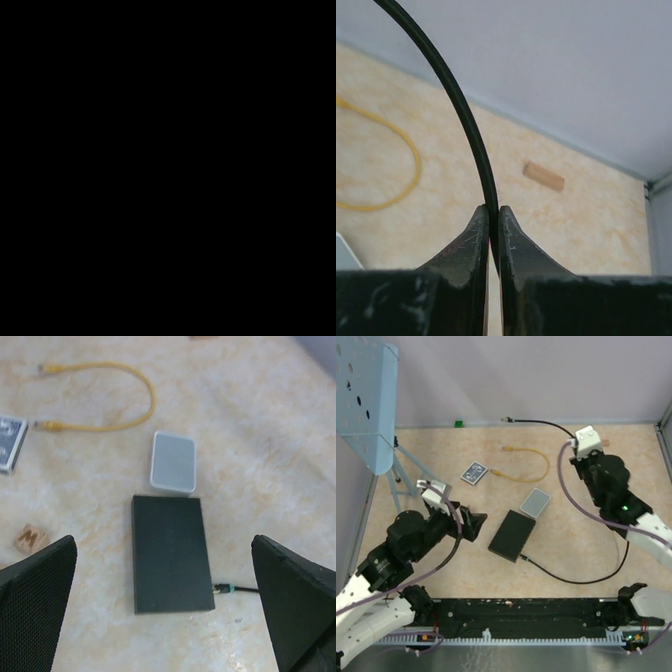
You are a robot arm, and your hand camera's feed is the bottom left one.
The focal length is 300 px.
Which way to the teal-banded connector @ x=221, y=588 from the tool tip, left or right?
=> Right
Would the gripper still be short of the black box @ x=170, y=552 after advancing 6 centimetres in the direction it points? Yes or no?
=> Yes
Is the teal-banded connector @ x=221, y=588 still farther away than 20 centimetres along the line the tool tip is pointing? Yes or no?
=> No
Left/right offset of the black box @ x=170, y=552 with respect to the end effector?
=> 0.7 centimetres to the right
